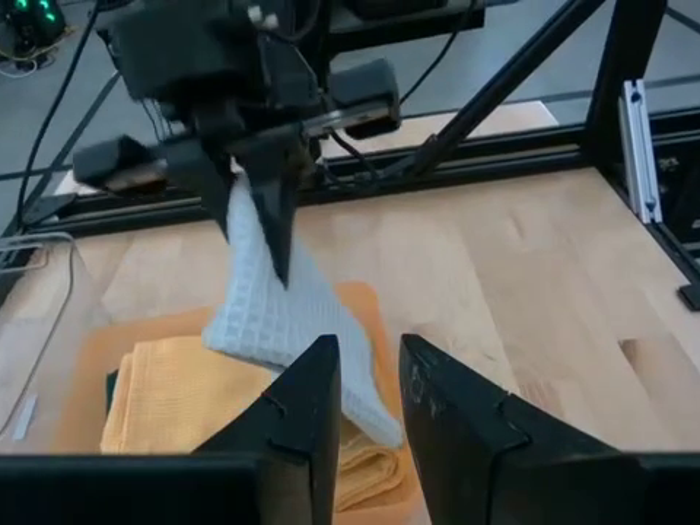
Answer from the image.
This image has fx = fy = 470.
the folded orange cloth near 174,394 left-right offset ... left: 12.7 centimetres
the pale grey waffle cloth near 282,321 left/right of gripper ... left
Gripper-view vertical move to the folded orange cloth near 174,394 ... down
estimated depth of the folded orange cloth near 174,394 ... 36.9 centimetres
distance camera to the pale grey waffle cloth near 282,321 ... 23.2 centimetres
